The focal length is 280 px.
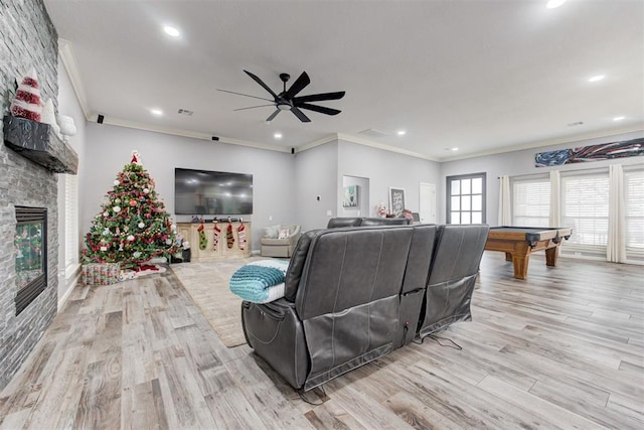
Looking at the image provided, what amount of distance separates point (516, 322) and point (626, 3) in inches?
112

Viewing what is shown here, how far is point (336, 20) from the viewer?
2574mm

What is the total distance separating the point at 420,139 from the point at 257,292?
6058 millimetres

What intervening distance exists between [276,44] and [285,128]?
9.27 ft

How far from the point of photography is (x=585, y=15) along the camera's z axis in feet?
8.15

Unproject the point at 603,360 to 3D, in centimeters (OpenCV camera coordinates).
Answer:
(198, 102, 200)

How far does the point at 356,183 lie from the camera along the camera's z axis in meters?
7.69

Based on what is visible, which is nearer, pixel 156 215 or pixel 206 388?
pixel 206 388

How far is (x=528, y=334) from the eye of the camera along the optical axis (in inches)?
94.7

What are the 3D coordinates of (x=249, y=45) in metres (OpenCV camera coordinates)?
(-0.76, -1.76, 2.96)

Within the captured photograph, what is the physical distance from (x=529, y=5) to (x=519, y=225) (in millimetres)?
6135

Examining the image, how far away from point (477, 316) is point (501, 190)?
5.74 m

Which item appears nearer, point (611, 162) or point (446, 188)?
point (611, 162)

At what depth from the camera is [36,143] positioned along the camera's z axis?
1.81 m

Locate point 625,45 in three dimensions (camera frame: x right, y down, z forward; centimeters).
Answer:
(311, -173, 291)

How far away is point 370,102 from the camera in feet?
14.5

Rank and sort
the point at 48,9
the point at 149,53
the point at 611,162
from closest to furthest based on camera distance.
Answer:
the point at 48,9 < the point at 149,53 < the point at 611,162

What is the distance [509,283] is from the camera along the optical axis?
4.12 metres

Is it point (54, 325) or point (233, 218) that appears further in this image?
point (233, 218)

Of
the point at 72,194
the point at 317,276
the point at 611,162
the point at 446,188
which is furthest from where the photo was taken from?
the point at 446,188

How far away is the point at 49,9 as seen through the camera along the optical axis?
2479 mm

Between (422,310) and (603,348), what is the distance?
1.38 m

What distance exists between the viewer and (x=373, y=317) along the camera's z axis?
1827 millimetres
